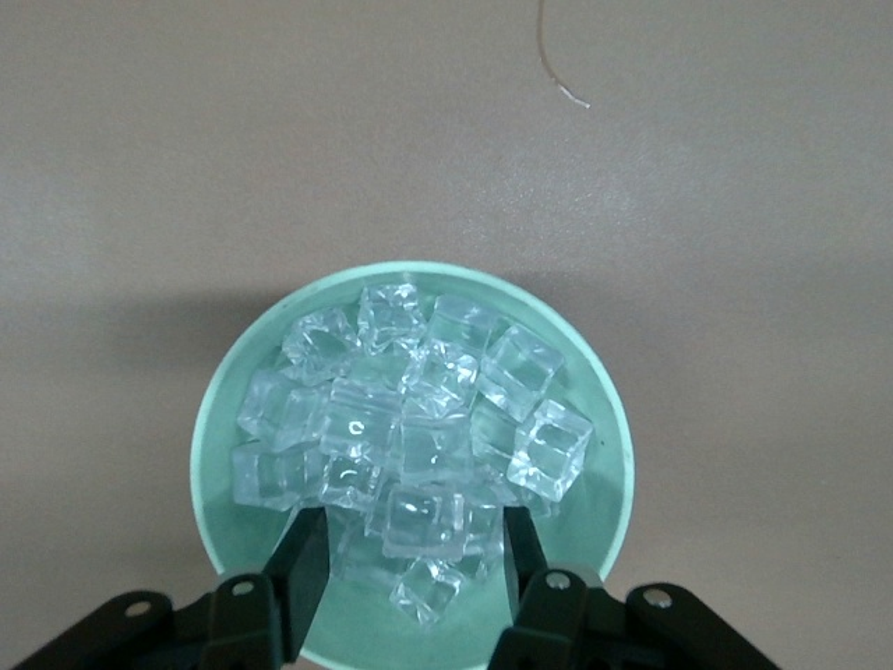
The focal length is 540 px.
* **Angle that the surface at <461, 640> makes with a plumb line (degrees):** 36°
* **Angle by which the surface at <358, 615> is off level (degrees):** 40°
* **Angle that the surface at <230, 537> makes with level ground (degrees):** 71°
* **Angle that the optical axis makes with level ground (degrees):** 82°
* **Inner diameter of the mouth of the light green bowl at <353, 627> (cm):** 12.5 centimetres
